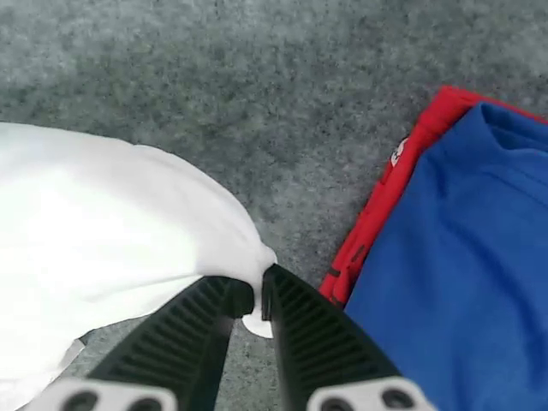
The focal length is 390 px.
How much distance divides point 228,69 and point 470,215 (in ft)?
0.401

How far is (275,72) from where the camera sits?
6.88 inches

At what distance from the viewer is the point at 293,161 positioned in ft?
0.618

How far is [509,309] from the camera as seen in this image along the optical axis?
0.176 meters

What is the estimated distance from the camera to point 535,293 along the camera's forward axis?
16.8 cm

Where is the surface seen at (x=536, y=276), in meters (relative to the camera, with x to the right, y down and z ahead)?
(0.108, 0.030, 0.165)

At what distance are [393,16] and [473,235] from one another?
100 mm

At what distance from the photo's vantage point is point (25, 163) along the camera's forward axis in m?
0.126

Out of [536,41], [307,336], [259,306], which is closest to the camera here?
[307,336]

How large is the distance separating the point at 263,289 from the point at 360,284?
0.070 meters

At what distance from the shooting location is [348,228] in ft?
0.659

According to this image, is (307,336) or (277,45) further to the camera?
(277,45)

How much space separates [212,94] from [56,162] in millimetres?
76

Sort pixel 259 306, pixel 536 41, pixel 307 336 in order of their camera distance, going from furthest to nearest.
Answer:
pixel 536 41, pixel 259 306, pixel 307 336

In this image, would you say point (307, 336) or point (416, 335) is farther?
point (416, 335)

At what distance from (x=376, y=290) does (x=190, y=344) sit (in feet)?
0.363

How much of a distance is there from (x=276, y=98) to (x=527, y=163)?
10.6 cm

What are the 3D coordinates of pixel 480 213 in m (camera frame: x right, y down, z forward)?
(0.081, 0.003, 0.159)

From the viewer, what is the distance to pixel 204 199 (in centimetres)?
13.6

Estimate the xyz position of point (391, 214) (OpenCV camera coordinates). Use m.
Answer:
(0.048, 0.004, 0.171)

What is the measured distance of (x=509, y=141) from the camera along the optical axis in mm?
148

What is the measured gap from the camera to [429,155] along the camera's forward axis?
0.512ft
